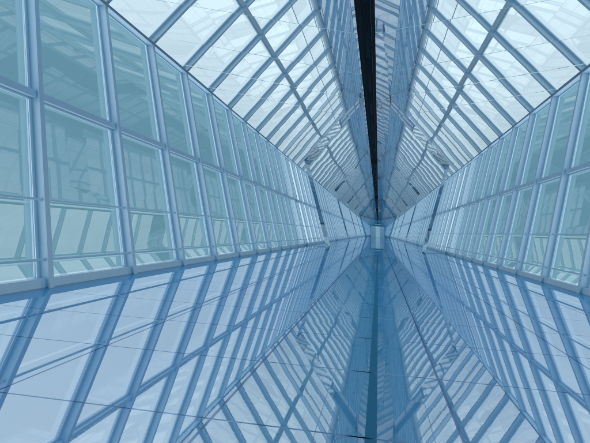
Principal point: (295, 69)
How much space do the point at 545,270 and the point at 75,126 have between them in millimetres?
38764

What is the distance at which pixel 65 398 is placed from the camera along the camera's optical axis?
2.14 metres

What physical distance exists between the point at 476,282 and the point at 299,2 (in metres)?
6.18

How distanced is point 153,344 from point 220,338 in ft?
1.57

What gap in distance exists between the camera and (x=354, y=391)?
2.45m

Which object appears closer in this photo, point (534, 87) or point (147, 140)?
point (147, 140)

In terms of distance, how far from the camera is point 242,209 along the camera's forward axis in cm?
2778

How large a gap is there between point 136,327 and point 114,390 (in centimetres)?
146

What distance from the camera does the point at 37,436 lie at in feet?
5.78

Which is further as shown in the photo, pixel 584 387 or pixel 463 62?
pixel 463 62

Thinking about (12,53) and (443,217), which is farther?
(12,53)

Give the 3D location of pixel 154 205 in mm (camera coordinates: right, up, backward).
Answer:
(-8968, -8704, -31183)

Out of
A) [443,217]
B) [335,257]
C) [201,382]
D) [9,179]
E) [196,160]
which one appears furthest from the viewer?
[9,179]

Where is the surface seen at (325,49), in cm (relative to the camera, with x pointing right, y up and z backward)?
(52, 34, -825)

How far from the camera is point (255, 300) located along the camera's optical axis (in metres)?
5.32

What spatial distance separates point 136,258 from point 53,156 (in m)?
14.4

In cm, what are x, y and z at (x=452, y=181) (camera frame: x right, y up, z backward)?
(786, -561, -2443)

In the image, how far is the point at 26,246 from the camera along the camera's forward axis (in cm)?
3843

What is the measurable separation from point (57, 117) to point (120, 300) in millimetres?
41830

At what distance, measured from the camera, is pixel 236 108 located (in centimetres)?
1591

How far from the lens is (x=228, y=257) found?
1196 cm

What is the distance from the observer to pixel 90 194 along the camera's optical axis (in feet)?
120

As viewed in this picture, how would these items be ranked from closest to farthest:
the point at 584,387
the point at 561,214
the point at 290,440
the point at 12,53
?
1. the point at 290,440
2. the point at 584,387
3. the point at 561,214
4. the point at 12,53
